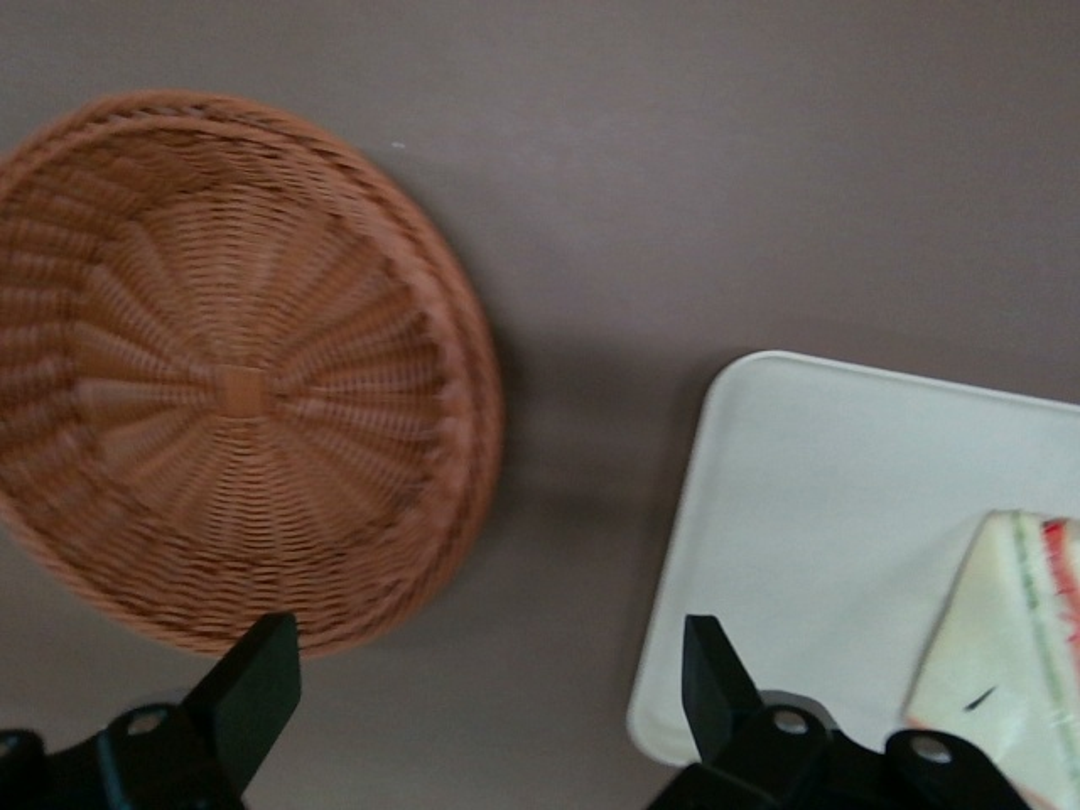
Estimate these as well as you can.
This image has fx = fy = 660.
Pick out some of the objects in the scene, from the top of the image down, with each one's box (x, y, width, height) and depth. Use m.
1. brown wicker basket: [0, 91, 501, 564]; 0.366 m
2. white plastic tray: [628, 351, 452, 413]; 0.370 m

